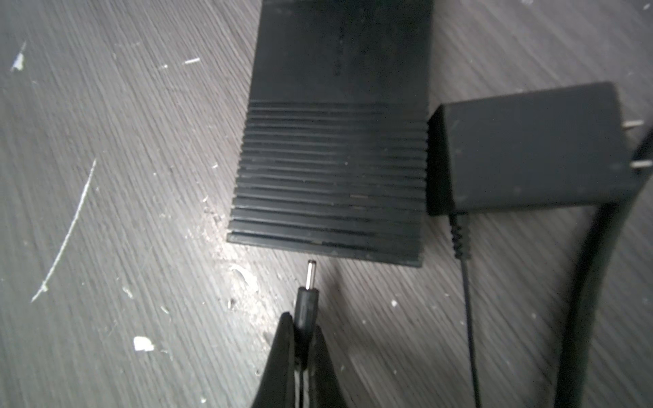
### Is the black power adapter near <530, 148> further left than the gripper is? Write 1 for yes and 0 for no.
0

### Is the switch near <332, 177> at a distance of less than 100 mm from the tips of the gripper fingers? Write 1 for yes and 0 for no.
1

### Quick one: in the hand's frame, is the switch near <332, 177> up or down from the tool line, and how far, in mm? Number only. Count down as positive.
-59

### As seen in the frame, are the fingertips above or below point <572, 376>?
above

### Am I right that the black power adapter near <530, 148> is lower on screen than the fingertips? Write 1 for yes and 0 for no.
0

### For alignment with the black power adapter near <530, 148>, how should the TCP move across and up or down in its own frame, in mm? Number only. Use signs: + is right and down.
69, -70

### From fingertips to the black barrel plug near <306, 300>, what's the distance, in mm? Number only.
23

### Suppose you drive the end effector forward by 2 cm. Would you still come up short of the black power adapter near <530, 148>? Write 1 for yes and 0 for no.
0

